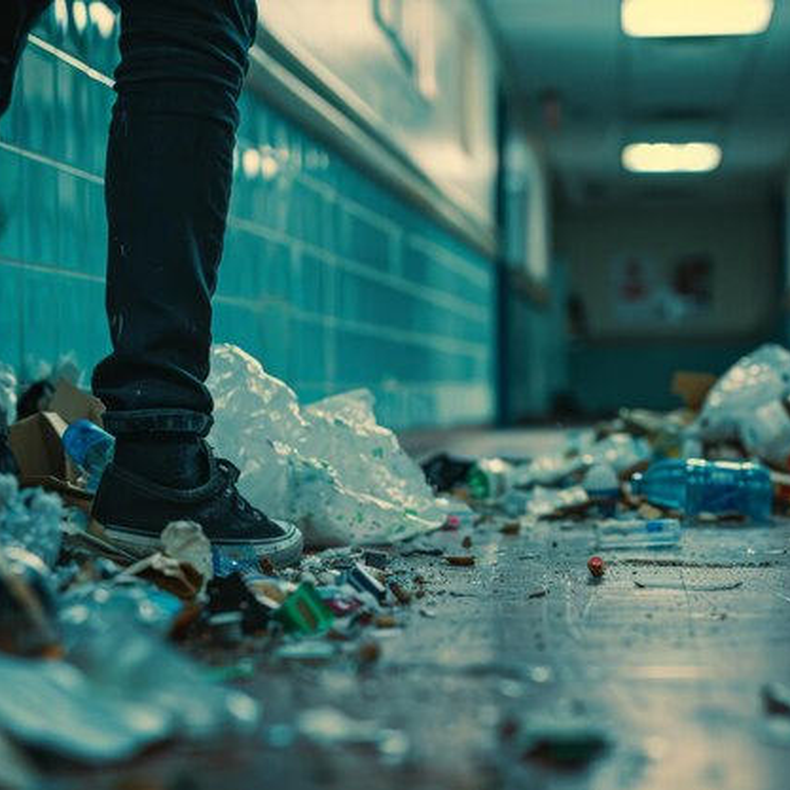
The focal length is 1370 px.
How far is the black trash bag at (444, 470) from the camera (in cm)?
323.0
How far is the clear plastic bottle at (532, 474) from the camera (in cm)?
312.5
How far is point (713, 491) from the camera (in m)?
2.740
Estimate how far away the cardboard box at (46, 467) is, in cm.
193.3
